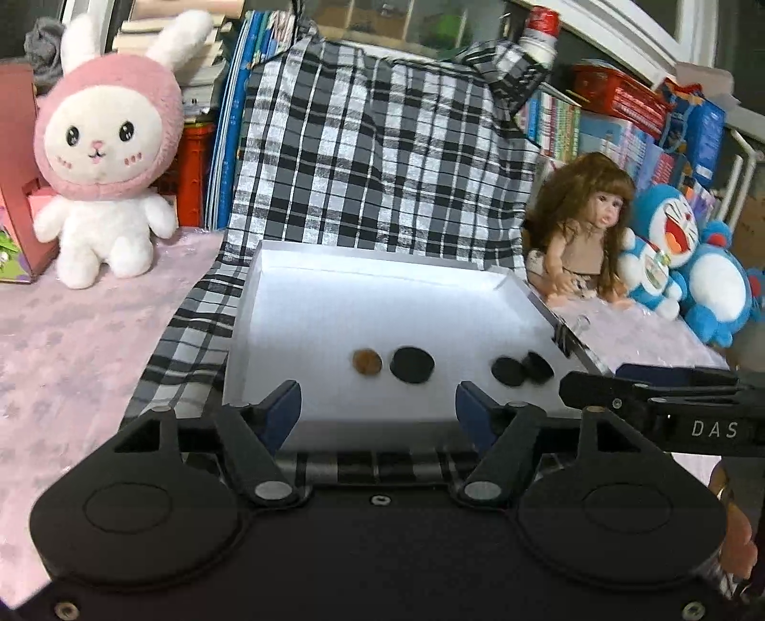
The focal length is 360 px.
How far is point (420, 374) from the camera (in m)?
0.271
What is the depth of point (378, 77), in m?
0.389
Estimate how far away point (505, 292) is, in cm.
42.6
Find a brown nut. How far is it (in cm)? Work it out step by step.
Position in the image: (366, 362)
Opposite edges: (352, 362), (382, 362)
Size in the image = 382 − 352 = 30 px
True size ≈ 2.3 cm
Distance from the camera = focal length × true size ÷ size in the image = 360 × 2.3 ÷ 30 = 27.6 cm
